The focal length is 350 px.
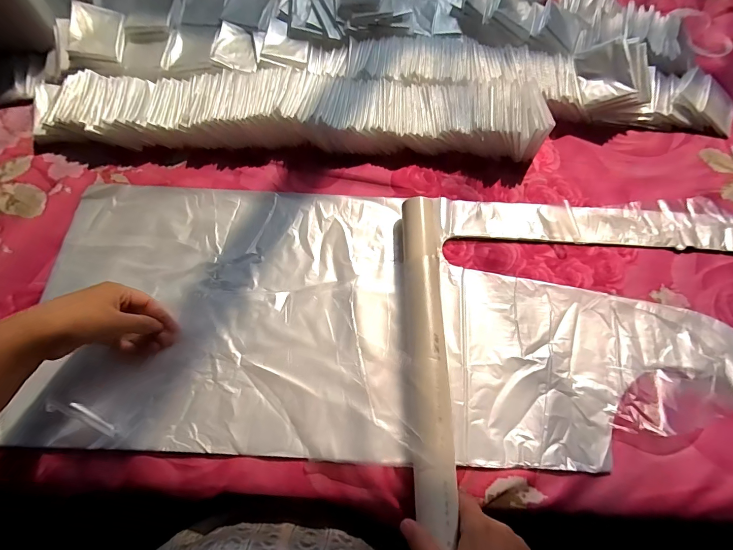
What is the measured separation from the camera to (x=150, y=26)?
19.23 inches

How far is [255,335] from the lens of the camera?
390mm

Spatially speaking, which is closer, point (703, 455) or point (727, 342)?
point (703, 455)

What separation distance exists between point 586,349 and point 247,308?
38.5 cm

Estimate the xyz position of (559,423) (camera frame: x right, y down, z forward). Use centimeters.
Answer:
(20.0, 15.4, 36.1)

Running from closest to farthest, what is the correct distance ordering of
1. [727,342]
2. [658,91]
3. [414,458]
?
[414,458]
[727,342]
[658,91]

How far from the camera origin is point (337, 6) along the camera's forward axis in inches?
20.06

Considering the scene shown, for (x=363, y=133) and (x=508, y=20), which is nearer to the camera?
(x=363, y=133)

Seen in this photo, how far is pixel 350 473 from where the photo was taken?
34.2cm

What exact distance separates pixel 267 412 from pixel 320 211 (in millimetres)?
246

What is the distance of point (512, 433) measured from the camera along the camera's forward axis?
35.5 cm

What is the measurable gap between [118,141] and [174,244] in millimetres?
168

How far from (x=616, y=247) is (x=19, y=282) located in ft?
2.39

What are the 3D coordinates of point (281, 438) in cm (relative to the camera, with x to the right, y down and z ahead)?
(-8.6, 16.6, 35.3)

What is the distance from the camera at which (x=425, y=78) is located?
48.3cm

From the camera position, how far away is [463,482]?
342mm

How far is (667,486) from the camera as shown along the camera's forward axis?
1.121 feet

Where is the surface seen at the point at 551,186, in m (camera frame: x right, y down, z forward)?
(0.251, -0.120, 0.472)

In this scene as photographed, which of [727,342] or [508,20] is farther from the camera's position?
[508,20]

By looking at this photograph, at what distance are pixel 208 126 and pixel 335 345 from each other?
12.91 inches

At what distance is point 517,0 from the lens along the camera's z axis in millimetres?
526

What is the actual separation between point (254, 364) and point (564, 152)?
0.50m

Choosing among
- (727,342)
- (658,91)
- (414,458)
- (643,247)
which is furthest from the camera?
(658,91)
